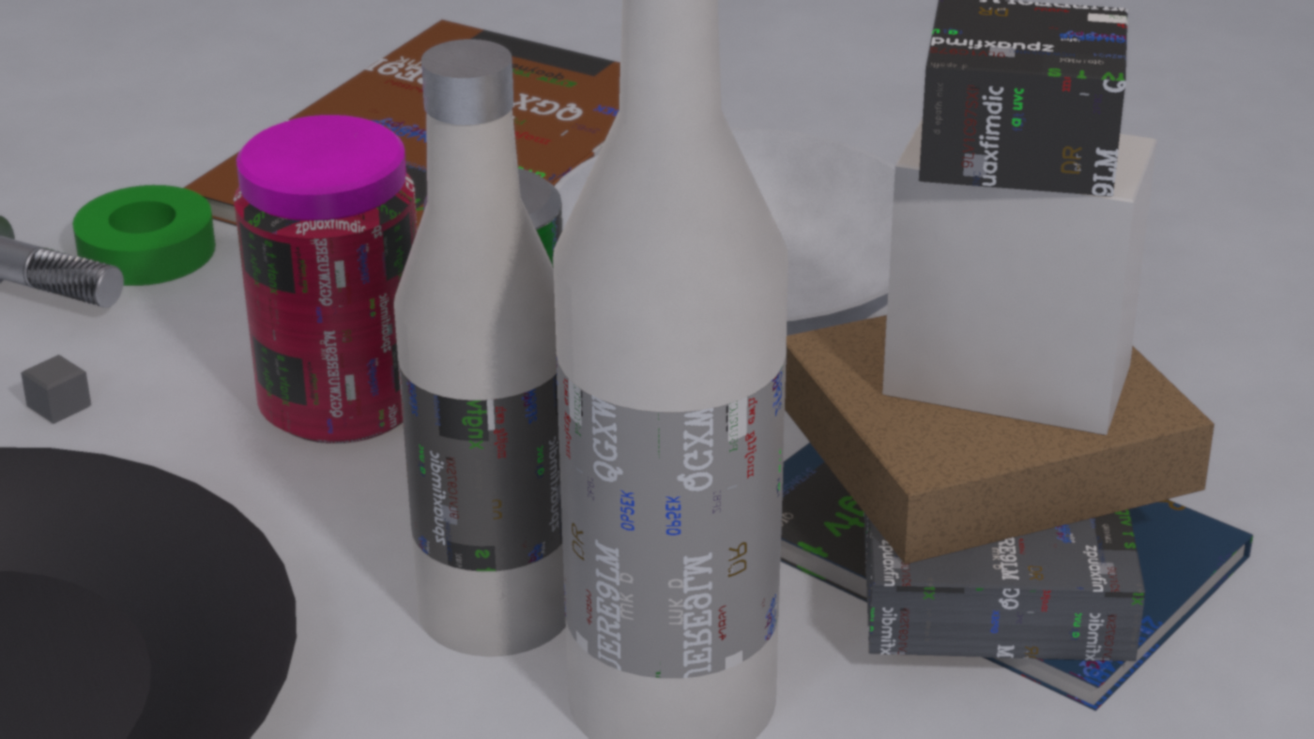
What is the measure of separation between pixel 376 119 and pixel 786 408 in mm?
383

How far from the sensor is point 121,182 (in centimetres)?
120.7

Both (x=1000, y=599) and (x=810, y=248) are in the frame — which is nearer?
(x=1000, y=599)

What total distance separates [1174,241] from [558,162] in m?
0.305

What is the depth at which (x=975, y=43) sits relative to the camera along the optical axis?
0.822 meters

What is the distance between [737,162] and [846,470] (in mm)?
189

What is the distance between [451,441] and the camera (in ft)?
2.752

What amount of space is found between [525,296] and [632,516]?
0.089 meters

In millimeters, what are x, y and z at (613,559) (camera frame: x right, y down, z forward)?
(-15, 64, 796)

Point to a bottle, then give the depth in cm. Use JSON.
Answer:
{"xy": [480, 374], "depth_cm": 82.2}

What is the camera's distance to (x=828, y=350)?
0.925 meters

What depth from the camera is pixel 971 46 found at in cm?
82.0

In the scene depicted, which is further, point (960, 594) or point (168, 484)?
point (168, 484)

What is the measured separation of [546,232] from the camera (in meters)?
0.905

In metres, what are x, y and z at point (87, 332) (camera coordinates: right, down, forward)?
(-0.259, -0.017, 1.085)

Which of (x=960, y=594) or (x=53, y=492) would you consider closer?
(x=960, y=594)

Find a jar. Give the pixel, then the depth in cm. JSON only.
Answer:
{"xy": [325, 273], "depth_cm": 95.7}

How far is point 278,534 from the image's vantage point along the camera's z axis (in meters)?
0.955

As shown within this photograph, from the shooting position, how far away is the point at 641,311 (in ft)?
2.424
